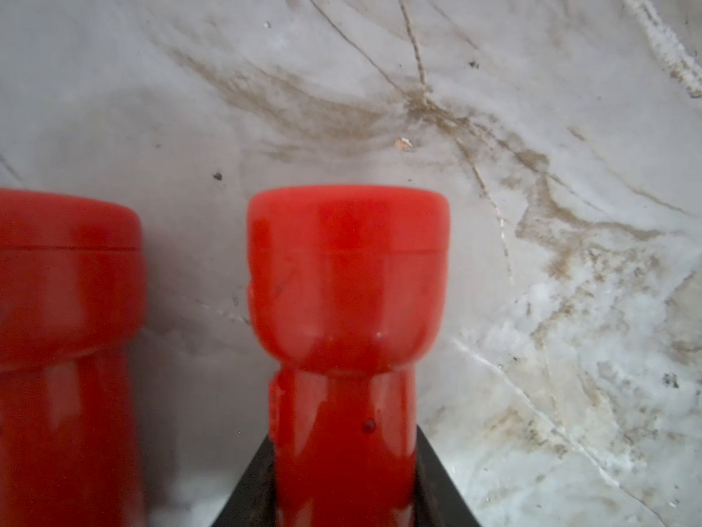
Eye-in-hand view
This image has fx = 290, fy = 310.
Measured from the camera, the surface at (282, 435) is 6.5 centimetres away.
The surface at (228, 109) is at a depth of 9.7 centimetres.
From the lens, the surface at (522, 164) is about 11.2 centimetres away.
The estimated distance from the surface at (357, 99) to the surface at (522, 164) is 6.4 centimetres.
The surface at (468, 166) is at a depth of 10.9 centimetres.
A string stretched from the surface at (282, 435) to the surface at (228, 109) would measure 9.3 centimetres.
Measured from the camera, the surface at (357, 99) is 10.4 centimetres away.
